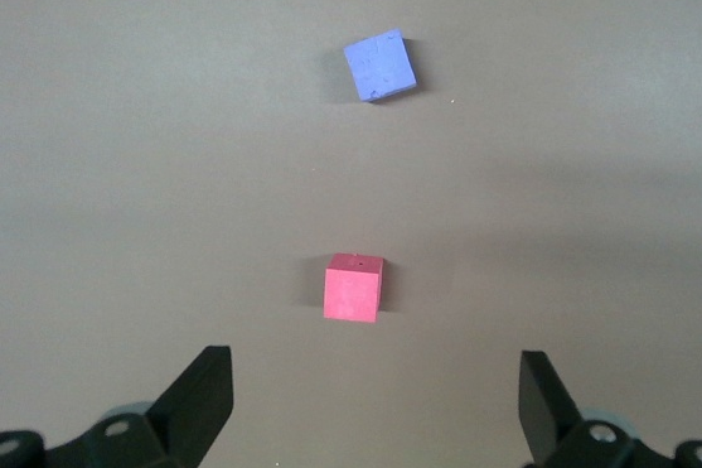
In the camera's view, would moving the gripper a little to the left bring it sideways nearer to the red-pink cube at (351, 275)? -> Yes
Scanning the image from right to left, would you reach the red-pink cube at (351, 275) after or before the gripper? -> After
